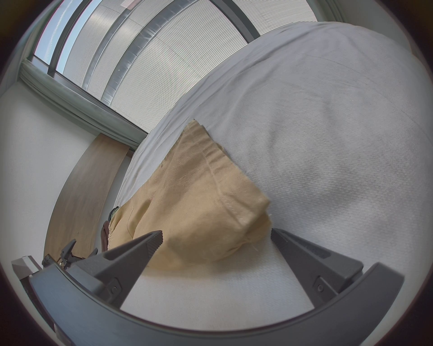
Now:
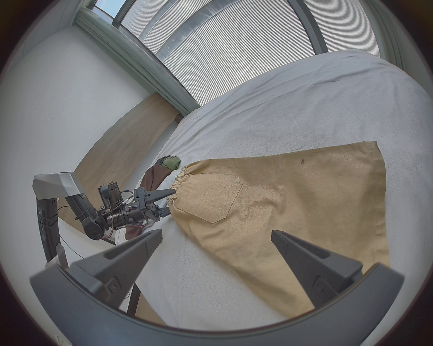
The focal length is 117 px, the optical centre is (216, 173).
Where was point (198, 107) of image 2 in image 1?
[146, 135]
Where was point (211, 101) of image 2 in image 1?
[155, 127]
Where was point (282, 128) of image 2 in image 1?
hidden
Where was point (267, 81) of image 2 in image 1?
[198, 89]
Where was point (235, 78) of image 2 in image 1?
[173, 95]
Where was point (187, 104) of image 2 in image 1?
[134, 137]
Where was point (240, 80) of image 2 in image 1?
[179, 96]
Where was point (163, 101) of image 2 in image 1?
[109, 140]
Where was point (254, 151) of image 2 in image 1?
hidden
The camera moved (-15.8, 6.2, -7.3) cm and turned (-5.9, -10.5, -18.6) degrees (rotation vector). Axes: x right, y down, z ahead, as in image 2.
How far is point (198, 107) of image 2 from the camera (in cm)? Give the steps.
Same point in image 1: (146, 135)
Lens distortion: too large to triangulate
Depth by eye ≈ 123.9 cm
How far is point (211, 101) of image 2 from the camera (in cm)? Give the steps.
Same point in image 1: (155, 127)
Lens distortion: too large to triangulate
Depth by eye ≈ 102.7 cm
